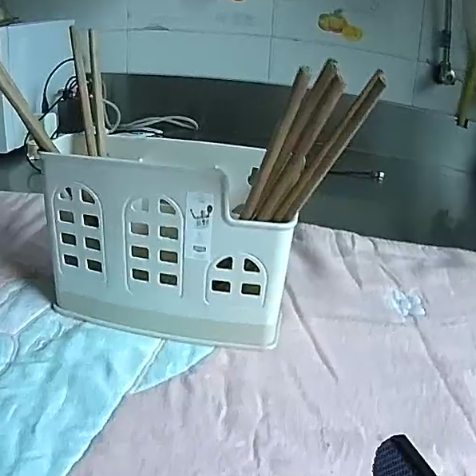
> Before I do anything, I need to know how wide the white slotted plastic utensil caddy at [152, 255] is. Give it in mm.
186 millimeters
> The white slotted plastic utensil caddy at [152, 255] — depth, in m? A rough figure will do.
0.36 meters
